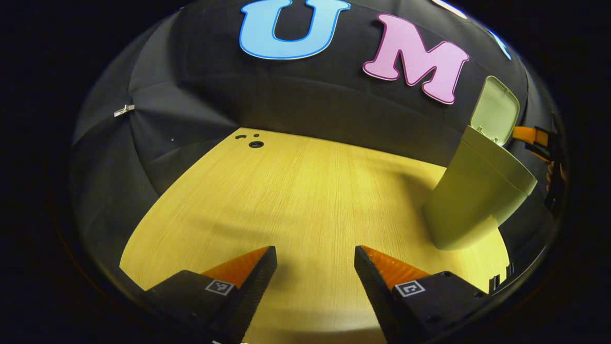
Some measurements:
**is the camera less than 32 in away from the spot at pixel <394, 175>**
yes

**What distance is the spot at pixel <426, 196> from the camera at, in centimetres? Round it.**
44 cm

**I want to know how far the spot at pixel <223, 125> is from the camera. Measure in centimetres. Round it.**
60 cm

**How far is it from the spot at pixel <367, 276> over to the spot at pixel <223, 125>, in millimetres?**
708 mm

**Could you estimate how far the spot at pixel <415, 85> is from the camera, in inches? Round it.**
15 in

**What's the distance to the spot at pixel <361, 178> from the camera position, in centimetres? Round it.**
48 cm

